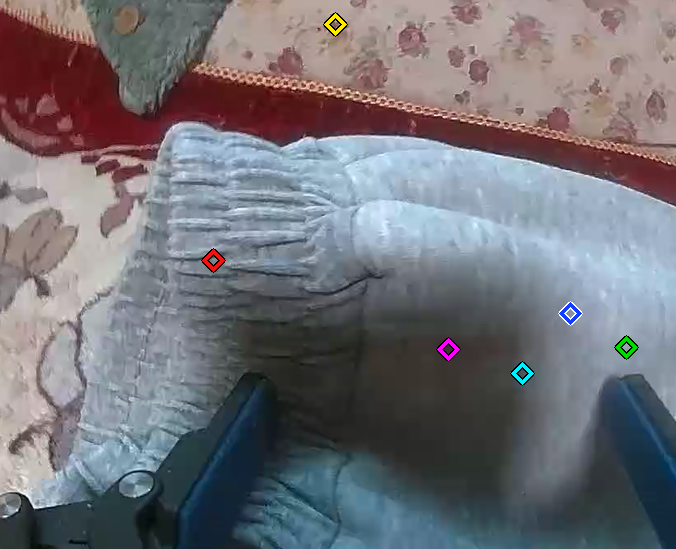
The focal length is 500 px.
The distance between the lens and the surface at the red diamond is 119 mm.
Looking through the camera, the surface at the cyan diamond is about 118 mm away.
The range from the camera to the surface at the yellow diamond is 417 mm.
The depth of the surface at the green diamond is 120 mm.
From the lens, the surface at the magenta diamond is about 118 mm away.
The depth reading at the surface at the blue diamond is 119 mm.
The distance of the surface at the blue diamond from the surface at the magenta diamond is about 34 mm.
